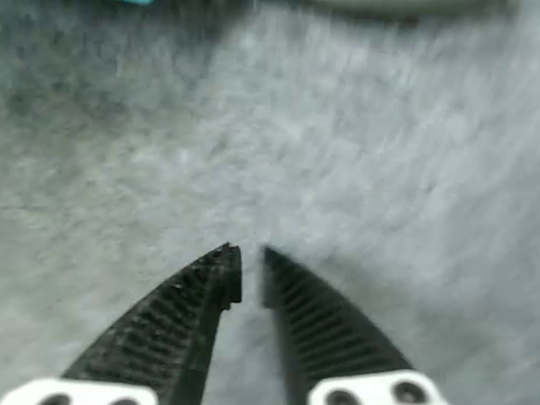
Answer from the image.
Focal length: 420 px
How far from the camera would you say the spot at pixel (390, 284) is?
14.8 centimeters
How far away from the viewer does the spot at pixel (361, 227) sit?
15.0 centimeters
Tell me the distance between the spot at pixel (246, 111) and the spot at pixel (361, 227).
5.9 centimeters
